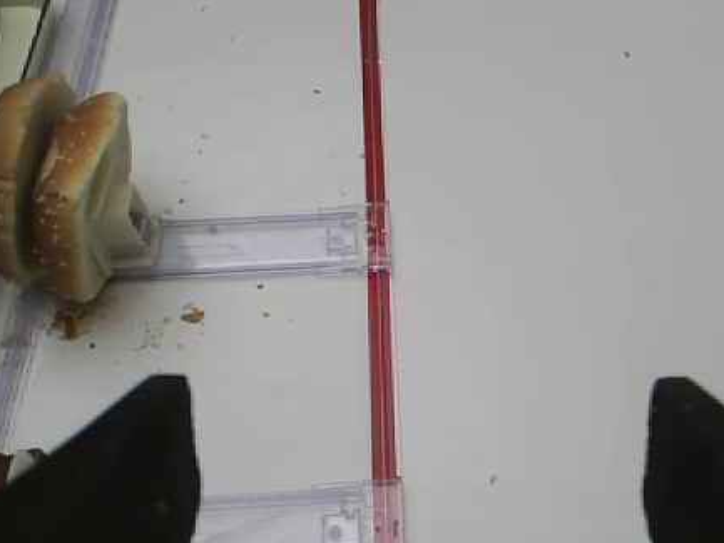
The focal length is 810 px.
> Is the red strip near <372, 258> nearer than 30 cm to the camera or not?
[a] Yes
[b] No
[b]
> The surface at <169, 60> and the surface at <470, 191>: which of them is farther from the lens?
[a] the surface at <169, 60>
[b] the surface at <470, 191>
[a]
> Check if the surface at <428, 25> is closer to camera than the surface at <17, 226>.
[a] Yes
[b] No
[b]
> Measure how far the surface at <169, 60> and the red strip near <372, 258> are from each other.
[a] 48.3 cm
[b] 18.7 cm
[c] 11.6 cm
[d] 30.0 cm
[b]
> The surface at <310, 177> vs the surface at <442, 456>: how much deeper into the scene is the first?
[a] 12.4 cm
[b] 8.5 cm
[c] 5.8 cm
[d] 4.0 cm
[b]
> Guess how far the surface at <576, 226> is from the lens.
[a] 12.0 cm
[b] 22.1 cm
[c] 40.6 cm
[c]
